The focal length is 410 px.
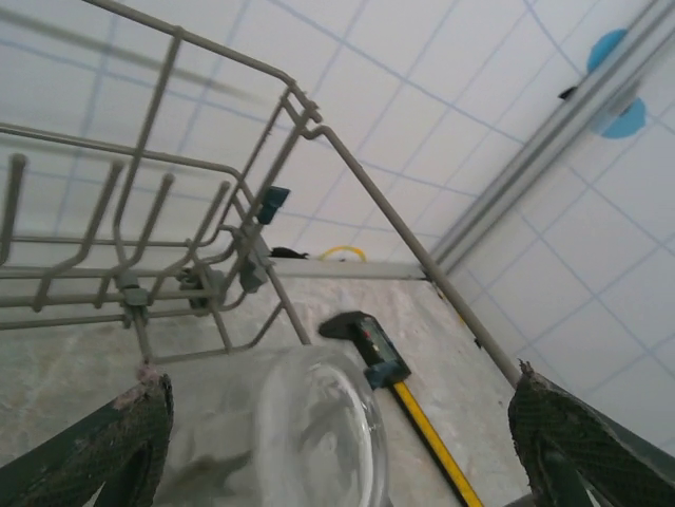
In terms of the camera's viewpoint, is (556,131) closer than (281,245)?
No

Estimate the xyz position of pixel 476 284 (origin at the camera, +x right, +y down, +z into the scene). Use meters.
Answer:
(0.188, 0.039, 0.554)

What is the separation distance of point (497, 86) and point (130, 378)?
1.274 feet

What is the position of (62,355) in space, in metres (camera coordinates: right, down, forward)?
(-0.148, 0.054, 0.222)

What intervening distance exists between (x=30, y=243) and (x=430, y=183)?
14.39 inches

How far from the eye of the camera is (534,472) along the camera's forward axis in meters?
0.088

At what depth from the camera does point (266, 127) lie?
0.307 meters

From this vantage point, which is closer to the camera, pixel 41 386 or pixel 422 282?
pixel 41 386

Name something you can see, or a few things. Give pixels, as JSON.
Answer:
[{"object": "clear cup", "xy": [316, 417]}]

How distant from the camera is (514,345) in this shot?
51.2cm

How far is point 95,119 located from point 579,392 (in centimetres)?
52.2

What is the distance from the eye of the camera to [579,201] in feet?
1.530

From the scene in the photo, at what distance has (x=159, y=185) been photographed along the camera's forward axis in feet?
0.991

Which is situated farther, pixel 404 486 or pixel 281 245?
pixel 281 245

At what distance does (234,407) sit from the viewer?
112 millimetres

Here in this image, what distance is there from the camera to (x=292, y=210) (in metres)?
0.389

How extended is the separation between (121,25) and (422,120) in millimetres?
251

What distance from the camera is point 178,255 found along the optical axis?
0.338 metres
